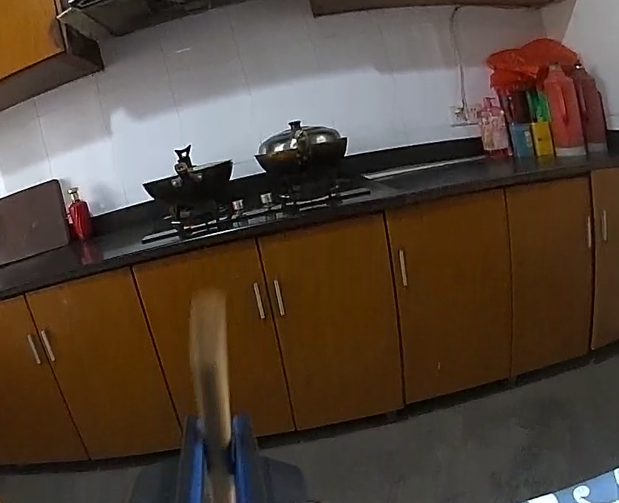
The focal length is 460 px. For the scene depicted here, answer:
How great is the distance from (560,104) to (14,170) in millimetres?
2222

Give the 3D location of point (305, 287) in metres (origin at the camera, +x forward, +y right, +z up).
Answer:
(1.310, -0.013, -0.103)

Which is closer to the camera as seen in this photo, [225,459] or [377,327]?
[225,459]

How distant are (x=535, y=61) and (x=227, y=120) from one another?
4.247 ft

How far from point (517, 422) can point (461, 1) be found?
1.63 metres

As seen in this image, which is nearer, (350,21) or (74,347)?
(74,347)

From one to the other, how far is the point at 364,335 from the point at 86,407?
939 millimetres

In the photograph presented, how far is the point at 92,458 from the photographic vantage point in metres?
1.36

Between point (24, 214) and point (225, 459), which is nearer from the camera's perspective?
point (225, 459)

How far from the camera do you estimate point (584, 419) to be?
1242mm

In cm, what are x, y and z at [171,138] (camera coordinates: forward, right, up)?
(170.8, -52.8, 45.8)

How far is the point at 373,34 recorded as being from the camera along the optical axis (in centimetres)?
171.9

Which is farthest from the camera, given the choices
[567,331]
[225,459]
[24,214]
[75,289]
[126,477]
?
[24,214]

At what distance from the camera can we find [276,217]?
4.211ft

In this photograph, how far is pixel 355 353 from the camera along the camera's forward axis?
54.31 inches

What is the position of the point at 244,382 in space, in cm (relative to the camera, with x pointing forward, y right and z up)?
(135.6, -19.6, -40.5)

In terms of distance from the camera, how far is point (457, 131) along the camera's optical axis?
1827 mm

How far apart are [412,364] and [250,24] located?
139.5cm

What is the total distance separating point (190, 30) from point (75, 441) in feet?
5.36

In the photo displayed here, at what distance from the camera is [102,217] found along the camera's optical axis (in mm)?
1718

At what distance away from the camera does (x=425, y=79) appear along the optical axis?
5.822ft

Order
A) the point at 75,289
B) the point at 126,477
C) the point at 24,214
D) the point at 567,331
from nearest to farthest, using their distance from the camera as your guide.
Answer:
the point at 75,289, the point at 126,477, the point at 567,331, the point at 24,214

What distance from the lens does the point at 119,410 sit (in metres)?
1.33
